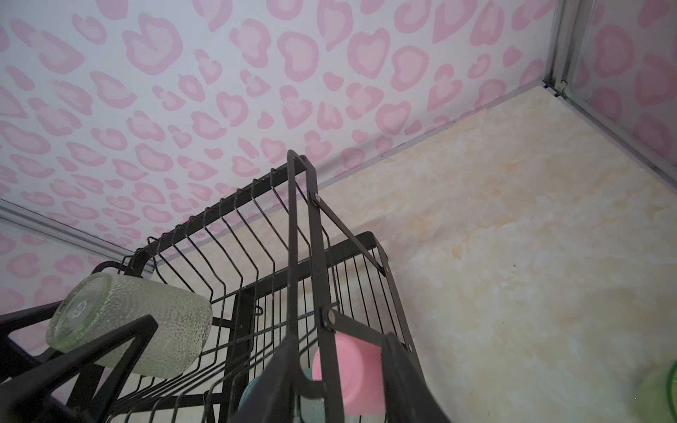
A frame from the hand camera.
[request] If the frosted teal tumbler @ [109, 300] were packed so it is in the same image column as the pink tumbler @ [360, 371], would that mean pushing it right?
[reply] yes
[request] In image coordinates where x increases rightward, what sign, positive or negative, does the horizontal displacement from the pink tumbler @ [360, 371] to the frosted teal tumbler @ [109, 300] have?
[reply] negative
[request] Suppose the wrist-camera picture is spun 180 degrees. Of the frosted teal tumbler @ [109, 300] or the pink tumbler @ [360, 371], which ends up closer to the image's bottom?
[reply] the frosted teal tumbler
